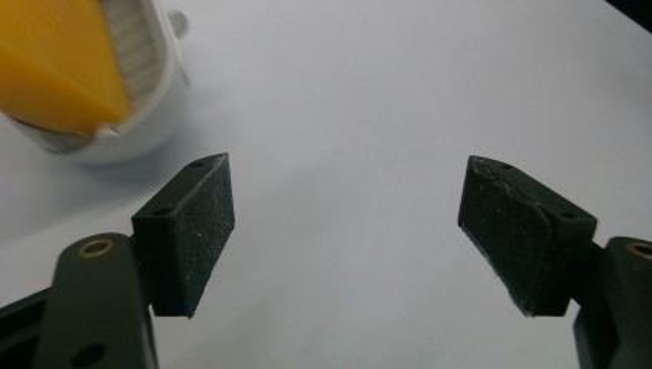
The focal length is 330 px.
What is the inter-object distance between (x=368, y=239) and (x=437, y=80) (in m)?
0.171

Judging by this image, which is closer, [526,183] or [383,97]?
[526,183]

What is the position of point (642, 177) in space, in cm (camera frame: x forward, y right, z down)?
(29.0, 27.6, -0.6)

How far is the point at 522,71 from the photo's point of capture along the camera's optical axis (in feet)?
1.079

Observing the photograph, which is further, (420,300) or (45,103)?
(420,300)

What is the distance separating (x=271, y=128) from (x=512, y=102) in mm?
223

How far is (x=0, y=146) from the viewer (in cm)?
19.3

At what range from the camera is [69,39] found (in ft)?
0.518

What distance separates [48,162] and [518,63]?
39.9cm

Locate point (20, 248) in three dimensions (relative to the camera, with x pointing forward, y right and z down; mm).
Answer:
(169, -156, 32)

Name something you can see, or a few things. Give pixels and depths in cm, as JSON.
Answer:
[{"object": "orange block", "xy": [54, 69], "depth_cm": 13.6}, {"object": "white holder", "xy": [146, 116], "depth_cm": 16.4}]

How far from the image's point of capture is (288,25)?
296mm

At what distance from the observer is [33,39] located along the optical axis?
0.435ft

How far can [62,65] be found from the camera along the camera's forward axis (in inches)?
5.62

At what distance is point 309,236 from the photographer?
8.04 inches

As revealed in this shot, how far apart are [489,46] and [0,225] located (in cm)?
40.8

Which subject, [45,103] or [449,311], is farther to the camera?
[449,311]

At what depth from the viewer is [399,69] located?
29.6 centimetres
